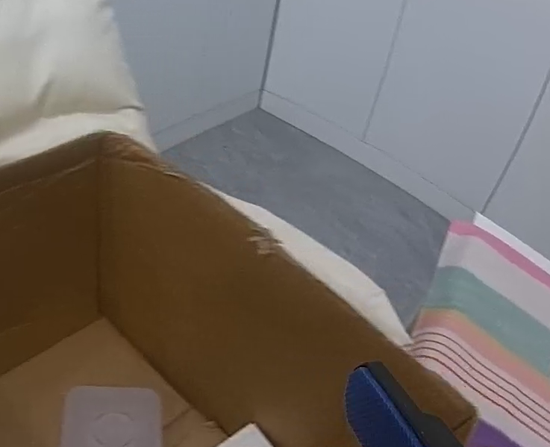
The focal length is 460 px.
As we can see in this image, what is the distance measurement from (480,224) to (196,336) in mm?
497

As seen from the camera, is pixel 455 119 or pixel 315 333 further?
pixel 455 119

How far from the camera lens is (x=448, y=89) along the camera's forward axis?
127.6 cm

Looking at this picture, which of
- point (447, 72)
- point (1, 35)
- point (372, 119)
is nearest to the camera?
point (1, 35)

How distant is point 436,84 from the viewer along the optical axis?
1289mm

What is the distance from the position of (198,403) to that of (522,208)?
126.0 centimetres

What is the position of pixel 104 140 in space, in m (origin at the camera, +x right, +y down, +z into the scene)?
(-0.115, -0.058, 0.294)

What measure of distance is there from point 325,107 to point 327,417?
1390mm

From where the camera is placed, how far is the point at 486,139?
1271 mm

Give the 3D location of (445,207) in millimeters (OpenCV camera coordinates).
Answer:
(575, -52, 1453)

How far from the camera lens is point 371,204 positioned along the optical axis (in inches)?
55.82

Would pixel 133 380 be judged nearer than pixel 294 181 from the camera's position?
Yes

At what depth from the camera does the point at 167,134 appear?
4.420ft

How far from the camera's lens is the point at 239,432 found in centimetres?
32.4

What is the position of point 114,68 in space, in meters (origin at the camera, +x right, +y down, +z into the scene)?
(-0.159, -0.163, 0.434)

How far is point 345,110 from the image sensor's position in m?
1.515

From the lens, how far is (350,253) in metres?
1.231

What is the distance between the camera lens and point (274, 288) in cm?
26.2

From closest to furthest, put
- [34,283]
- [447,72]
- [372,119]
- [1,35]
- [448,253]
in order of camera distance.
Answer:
[34,283] → [1,35] → [448,253] → [447,72] → [372,119]

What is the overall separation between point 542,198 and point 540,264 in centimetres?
75.0

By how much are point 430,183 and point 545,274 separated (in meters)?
0.875

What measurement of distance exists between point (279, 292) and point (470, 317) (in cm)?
33.7

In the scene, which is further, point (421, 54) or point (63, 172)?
point (421, 54)
